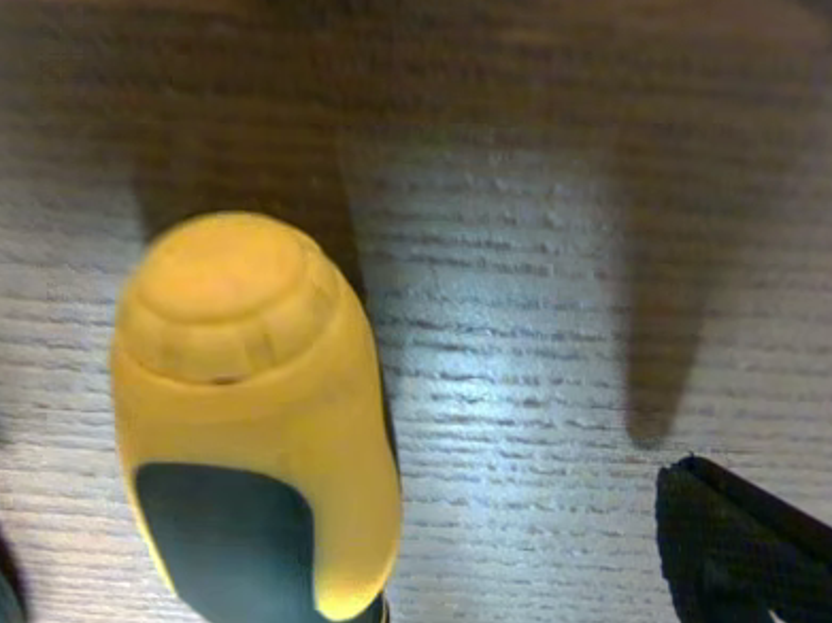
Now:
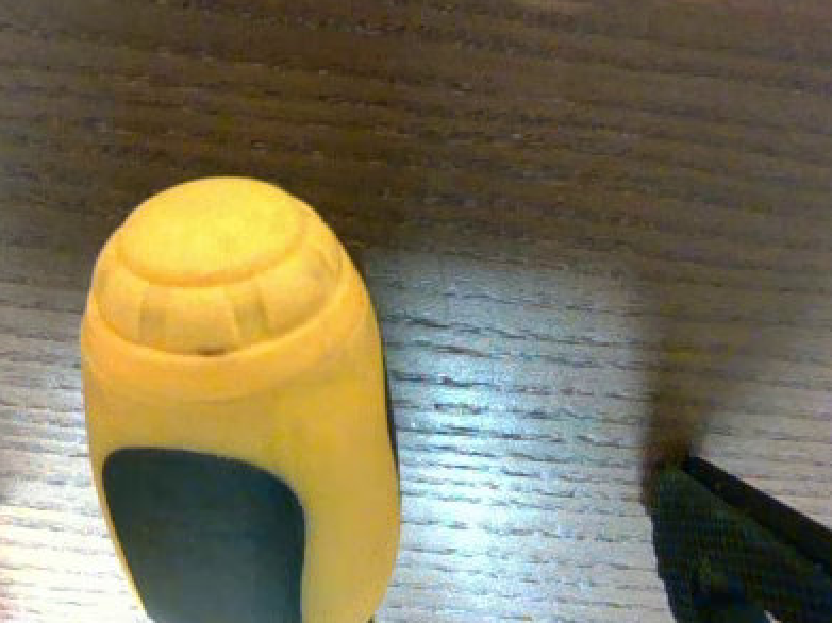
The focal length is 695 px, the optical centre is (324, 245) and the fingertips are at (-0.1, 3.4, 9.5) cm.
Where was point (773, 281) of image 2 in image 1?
[746, 278]
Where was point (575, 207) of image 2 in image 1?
[557, 217]
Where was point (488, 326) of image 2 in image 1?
[480, 326]
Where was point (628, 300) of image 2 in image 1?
[611, 299]
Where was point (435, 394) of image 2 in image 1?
[432, 387]
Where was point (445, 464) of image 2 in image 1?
[445, 449]
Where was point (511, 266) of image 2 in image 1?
[499, 273]
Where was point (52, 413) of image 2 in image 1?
[82, 414]
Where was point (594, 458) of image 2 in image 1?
[583, 439]
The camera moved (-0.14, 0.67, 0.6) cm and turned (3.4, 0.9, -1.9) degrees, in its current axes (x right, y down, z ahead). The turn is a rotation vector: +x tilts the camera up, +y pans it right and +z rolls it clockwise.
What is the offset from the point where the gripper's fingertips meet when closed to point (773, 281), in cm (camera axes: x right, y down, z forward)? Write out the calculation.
Same point in image 1: (746, 278)
Lens distortion: small
Without the rotation = (746, 278) rotated by (-3.4, -0.9, 1.9) degrees = (731, 333)
Disparity in y = 333 - 281 = 52 px
Pixels from centre = 333 - 245 = 88 px
Depth = (focal length * move down - pixels from centre * move ahead) / disparity = (695 * 0.67 - 88 * 0.6) / 52 = (465.65 - 52.8) / 52 = 412.85 / 52 = 7.9 cm
Right of the camera = (x - centre x) * depth / focal length = (773 - 324) * 7.9 / 695 = 5.1 cm
Down from the camera = (y - centre y) * depth / focal length = (281 - 245) * 7.9 / 695 = 0.4 cm
From the fingertips = (right, down, depth) - fingertips = (5.1, 0.4, 7.9) - (-0.1, 3.4, 9.5) = (5.2, -3.0, -1.6) cm
Would closing now pinch that exact spot? no
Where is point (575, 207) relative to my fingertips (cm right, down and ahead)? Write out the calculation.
Same point in image 1: (557, 217)
Lens distortion: small
Without the rotation = (557, 217) rotated by (-3.4, -0.9, 1.9) degrees = (545, 266)
Disparity in y = 266 - 207 = 59 px
Pixels from centre = 266 - 245 = 21 px
Depth = (focal length * move down - pixels from centre * move ahead) / disparity = (695 * 0.67 - 21 * 0.6) / 59 = (465.65 - 12.6) / 59 = 453.05 / 59 = 7.7 cm
Right of the camera = (x - centre x) * depth / focal length = (575 - 324) * 7.7 / 695 = 2.8 cm
Down from the camera = (y - centre y) * depth / focal length = (207 - 245) * 7.7 / 695 = -0.4 cm
From the fingertips = (right, down, depth) - fingertips = (2.8, -0.4, 7.7) - (-0.1, 3.4, 9.5) = (2.9, -3.8, -1.8) cm
Would closing now pinch that exact spot? no
